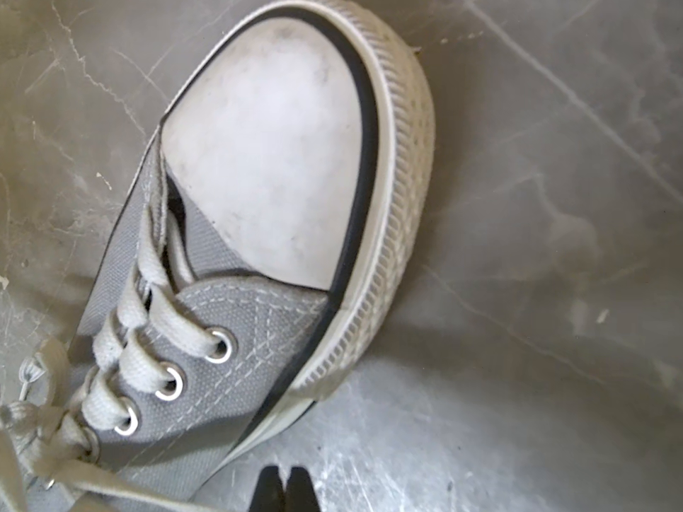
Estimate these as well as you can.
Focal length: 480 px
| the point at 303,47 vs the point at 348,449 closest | the point at 303,47 |
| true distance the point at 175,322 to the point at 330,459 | 0.07m |
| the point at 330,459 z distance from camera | 0.15m |
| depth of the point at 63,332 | 0.21m |
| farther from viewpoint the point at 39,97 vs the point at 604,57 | the point at 39,97 |
